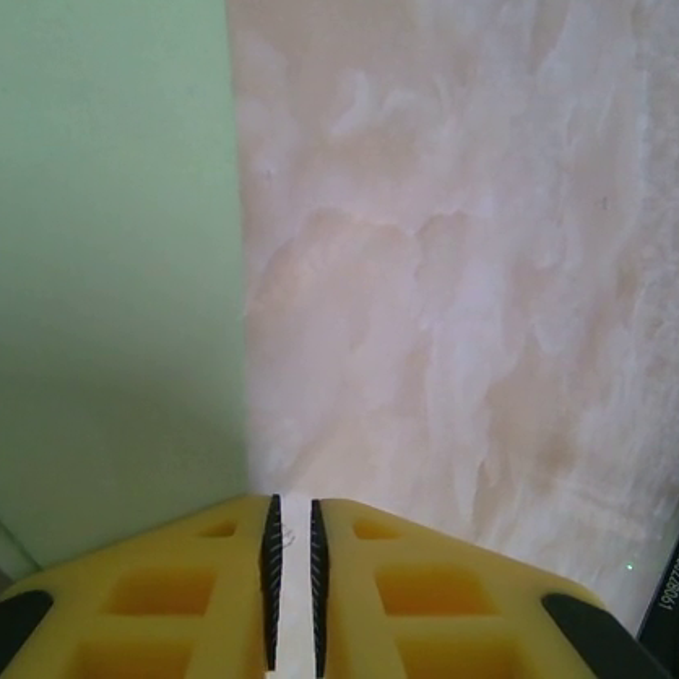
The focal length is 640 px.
Based on the hand-eye camera, up or down to aim at the sheet at (x=23, y=224)?
1. down 2. up

2

Could you work out how far sideways the hand has to go to line up with the sheet at (x=23, y=224)?
1. left: 29 mm 2. right: 29 mm

1

What distance separates the sheet at (x=23, y=224) from the camera?
1. 44 mm 2. 68 mm

2

